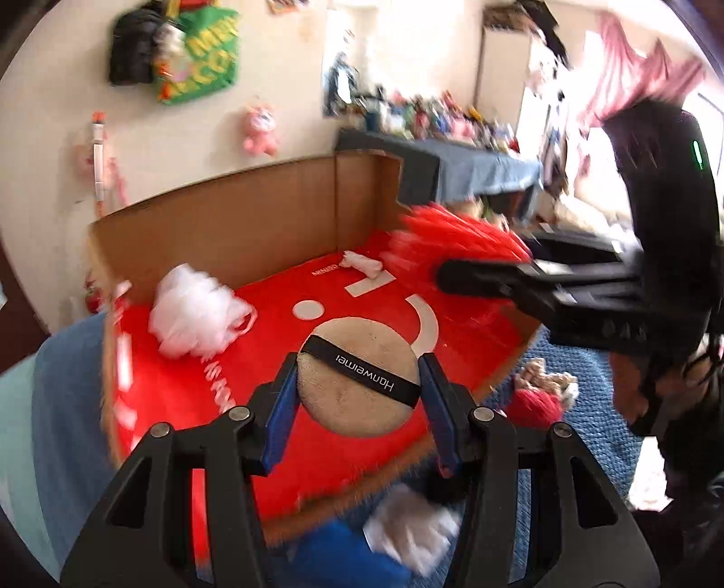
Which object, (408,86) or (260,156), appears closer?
(260,156)

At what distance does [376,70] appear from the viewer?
1.178 metres

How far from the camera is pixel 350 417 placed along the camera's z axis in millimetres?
98

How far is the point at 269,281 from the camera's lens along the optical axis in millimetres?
325

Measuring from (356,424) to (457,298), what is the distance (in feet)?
0.277

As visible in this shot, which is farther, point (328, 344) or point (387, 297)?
point (387, 297)

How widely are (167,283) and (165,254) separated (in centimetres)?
3.6

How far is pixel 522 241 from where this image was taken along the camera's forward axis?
15.1 centimetres

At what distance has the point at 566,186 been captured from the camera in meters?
1.795

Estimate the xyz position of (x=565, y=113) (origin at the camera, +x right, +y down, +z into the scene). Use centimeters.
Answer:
(170.8, -145.5, 148.1)

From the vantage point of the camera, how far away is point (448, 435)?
0.241 ft

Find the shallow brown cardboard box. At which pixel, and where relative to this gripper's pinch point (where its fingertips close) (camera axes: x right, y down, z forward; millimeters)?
(254,235), offset (-115, -93, 156)

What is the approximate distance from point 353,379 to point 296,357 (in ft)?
0.082

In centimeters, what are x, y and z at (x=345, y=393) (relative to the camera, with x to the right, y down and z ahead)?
(-0.6, 4.0, 10.2)

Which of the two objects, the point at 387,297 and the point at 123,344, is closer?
the point at 123,344

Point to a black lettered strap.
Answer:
(357,375)

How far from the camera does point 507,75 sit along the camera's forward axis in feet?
4.516

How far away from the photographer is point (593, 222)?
168.7cm

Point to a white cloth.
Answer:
[413, 529]

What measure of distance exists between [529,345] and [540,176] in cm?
192.2
